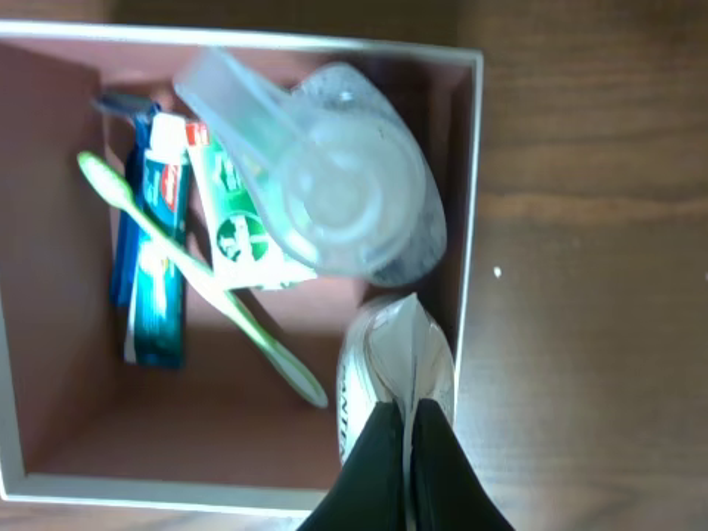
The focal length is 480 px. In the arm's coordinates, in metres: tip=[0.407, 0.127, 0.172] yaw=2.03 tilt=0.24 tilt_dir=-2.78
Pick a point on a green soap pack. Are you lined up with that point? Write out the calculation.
Green soap pack: at (251, 264)
Going straight down, the gripper lands at: (400, 263)
Error right in the picture ≈ -0.076 m
Error up in the picture ≈ 0.005 m
Picture right, in the arm's axes = (cos(yaw), sin(yaw)) = (cos(2.03), sin(2.03)) = (-0.443, 0.896)
Picture up, in the arm's axes = (-sin(yaw), cos(yaw)) = (-0.896, -0.443)
Move = error right × picture right + error up × picture up = -0.076 × (-0.443, 0.896) + 0.005 × (-0.896, -0.443) = (0.029, -0.070) m
New position = tip + move = (0.407, 0.127) + (0.029, -0.070) = (0.436, 0.057) m
Length of the move = √(0.029² + (-0.070)²) = 0.076 m
Lined up (within 0.02 m)? 0.076 ≥ 0.02, so no
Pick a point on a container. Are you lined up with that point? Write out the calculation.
Container: at (198, 437)
Going straight down, the gripper lands at: (400, 263)
Error right in the picture ≈ -0.107 m
Error up in the picture ≈ -0.086 m
Picture right, in the arm's axes = (cos(yaw), sin(yaw)) = (cos(2.03), sin(2.03)) = (-0.443, 0.896)
Picture up, in the arm's axes = (-sin(yaw), cos(yaw)) = (-0.896, -0.443)
Move = error right × picture right + error up × picture up = -0.107 × (-0.443, 0.896) + (-0.086) × (-0.896, -0.443) = (0.124, -0.058) m
New position = tip + move = (0.407, 0.127) + (0.124, -0.058) = (0.531, 0.069) m
Length of the move = √(0.124² + (-0.058)²) = 0.137 m
Lined up (within 0.02 m)? 0.137 ≥ 0.02, so no
